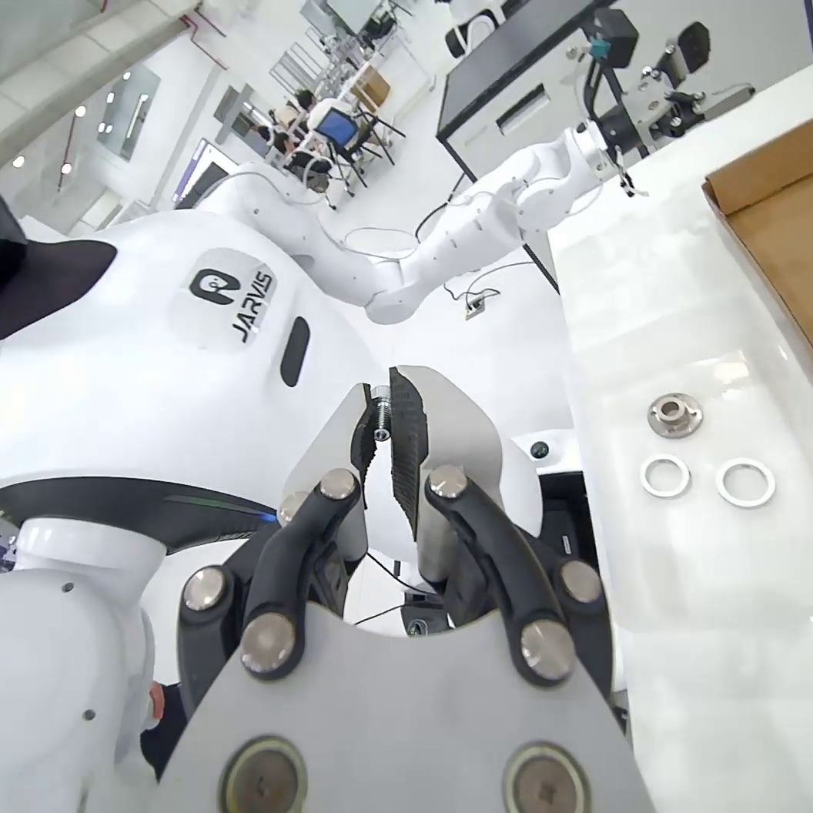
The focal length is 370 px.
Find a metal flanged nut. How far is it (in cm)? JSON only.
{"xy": [676, 416], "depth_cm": 40.4}
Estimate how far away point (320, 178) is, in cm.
372.4
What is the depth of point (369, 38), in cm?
401.0
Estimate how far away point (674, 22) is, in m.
0.62
